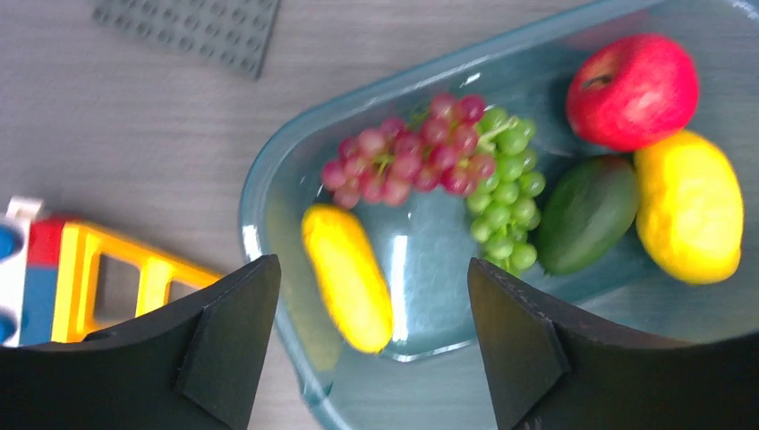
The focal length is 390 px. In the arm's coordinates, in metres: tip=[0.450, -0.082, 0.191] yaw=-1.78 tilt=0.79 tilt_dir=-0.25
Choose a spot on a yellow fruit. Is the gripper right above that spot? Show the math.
Yellow fruit: at (336, 241)
Where the gripper would land: (367, 221)
Error right in the picture ≈ -0.022 m
Error up in the picture ≈ -0.010 m
Picture right, in the arm's axes = (cos(yaw), sin(yaw)) = (cos(-1.78), sin(-1.78)) = (-0.208, -0.978)
Picture up, in the arm's axes = (-sin(yaw), cos(yaw)) = (0.978, -0.208)
Move = error right × picture right + error up × picture up = -0.022 × (-0.208, -0.978) + (-0.010) × (0.978, -0.208) = (-0.005, 0.024) m
Target = tip + move = (0.450, -0.082) + (-0.005, 0.024) = (0.445, -0.058) m
Length of the move = √((-0.005)² + 0.024²) = 0.025 m
Lined up (within 0.02 m)? 0.025 ≥ 0.02, so no
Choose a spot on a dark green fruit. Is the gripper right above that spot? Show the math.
Dark green fruit: at (593, 201)
Where the gripper would land: (367, 221)
Error right in the picture ≈ 0.158 m
Error up in the picture ≈ 0.018 m
Picture right, in the arm's axes = (cos(yaw), sin(yaw)) = (cos(-1.78), sin(-1.78)) = (-0.208, -0.978)
Picture up, in the arm's axes = (-sin(yaw), cos(yaw)) = (0.978, -0.208)
Move = error right × picture right + error up × picture up = 0.158 × (-0.208, -0.978) + 0.018 × (0.978, -0.208) = (-0.015, -0.158) m
Target = tip + move = (0.450, -0.082) + (-0.015, -0.158) = (0.435, -0.240) m
Length of the move = √((-0.015)² + (-0.158)²) = 0.159 m
Lined up (within 0.02 m)? 0.159 ≥ 0.02, so no
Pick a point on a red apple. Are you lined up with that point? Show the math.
Red apple: at (634, 89)
Where the gripper would land: (367, 221)
Error right in the picture ≈ 0.169 m
Error up in the picture ≈ 0.090 m
Picture right, in the arm's axes = (cos(yaw), sin(yaw)) = (cos(-1.78), sin(-1.78)) = (-0.208, -0.978)
Picture up, in the arm's axes = (-sin(yaw), cos(yaw)) = (0.978, -0.208)
Move = error right × picture right + error up × picture up = 0.169 × (-0.208, -0.978) + 0.090 × (0.978, -0.208) = (0.053, -0.184) m
Target = tip + move = (0.450, -0.082) + (0.053, -0.184) = (0.503, -0.266) m
Length of the move = √(0.053² + (-0.184)²) = 0.191 m
Lined up (within 0.02 m)? 0.191 ≥ 0.02, so no
